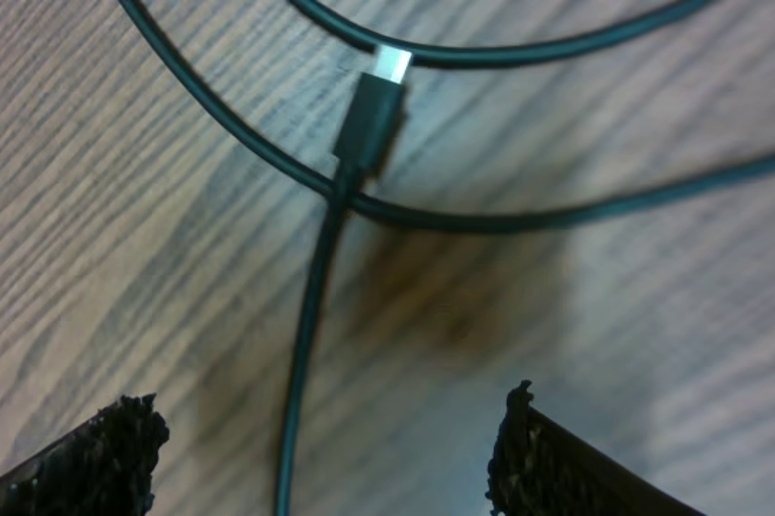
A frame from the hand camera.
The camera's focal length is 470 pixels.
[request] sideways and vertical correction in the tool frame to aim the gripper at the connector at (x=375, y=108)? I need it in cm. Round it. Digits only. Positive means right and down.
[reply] 1, -6
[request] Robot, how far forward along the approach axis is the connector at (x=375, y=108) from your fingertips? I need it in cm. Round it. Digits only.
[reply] 4
